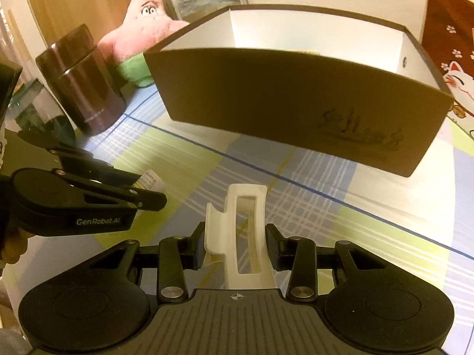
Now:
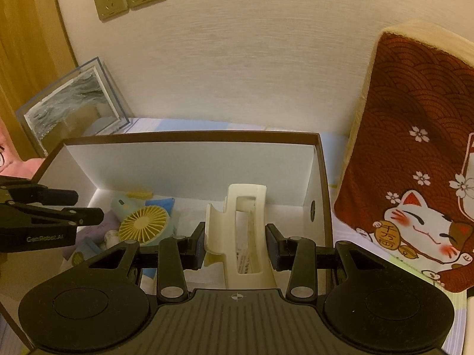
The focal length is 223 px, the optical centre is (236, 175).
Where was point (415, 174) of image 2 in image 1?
[453, 51]
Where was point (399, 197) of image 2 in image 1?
[448, 66]
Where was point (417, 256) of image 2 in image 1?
[465, 115]
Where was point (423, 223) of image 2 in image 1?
[463, 84]
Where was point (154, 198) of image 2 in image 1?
hidden
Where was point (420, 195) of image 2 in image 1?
[458, 64]
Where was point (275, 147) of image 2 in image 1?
[384, 28]
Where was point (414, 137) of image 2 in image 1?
[449, 31]
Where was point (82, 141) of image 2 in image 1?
[251, 7]
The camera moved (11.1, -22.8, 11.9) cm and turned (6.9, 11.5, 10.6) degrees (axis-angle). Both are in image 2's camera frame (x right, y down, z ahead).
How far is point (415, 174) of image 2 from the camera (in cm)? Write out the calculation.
Same point in image 1: (453, 51)
Lens distortion: too large to triangulate
Depth: about 14.1 cm
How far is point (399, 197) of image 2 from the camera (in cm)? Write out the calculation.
Same point in image 1: (448, 66)
Lens distortion: too large to triangulate
Depth: about 16.6 cm
